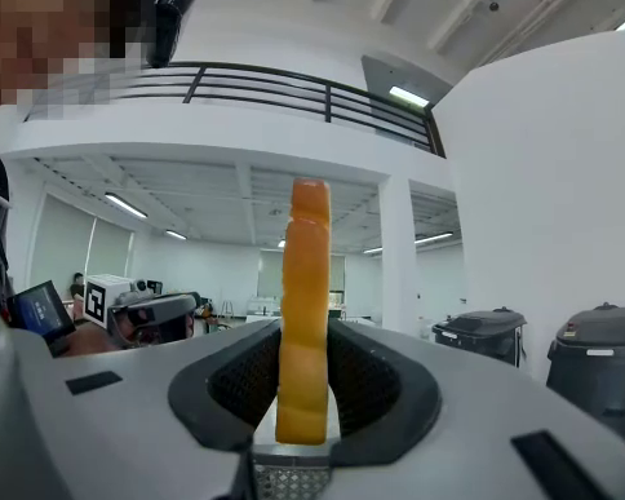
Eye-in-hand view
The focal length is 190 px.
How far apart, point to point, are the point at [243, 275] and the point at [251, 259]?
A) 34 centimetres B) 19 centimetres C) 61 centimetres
C)
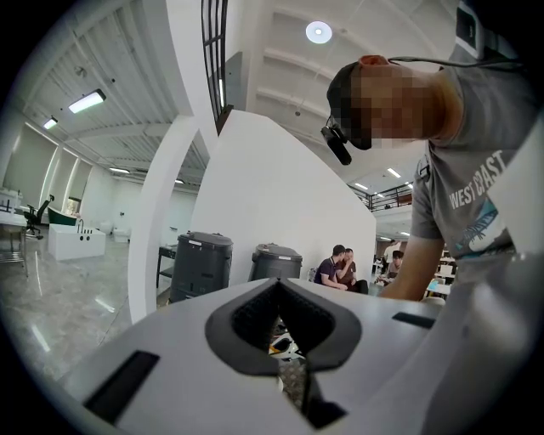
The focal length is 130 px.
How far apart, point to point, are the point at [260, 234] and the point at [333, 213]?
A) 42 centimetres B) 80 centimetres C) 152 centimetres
C)
